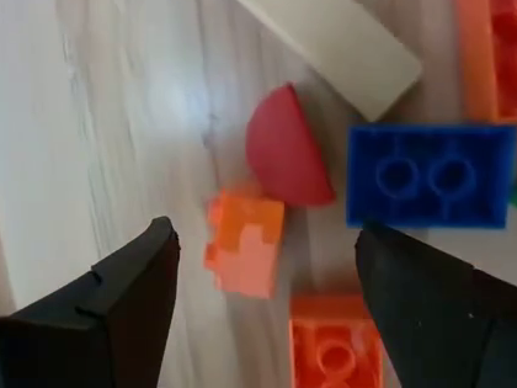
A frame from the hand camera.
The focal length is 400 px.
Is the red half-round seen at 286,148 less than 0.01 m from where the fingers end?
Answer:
Nope
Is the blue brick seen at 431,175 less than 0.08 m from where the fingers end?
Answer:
Yep
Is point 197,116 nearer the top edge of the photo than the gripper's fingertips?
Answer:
Yep
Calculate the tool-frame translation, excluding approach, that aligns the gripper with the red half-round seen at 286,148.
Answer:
Right by 0.007 m, up by 0.021 m
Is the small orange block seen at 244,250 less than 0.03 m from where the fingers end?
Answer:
Yep
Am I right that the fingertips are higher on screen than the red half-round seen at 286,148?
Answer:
Nope
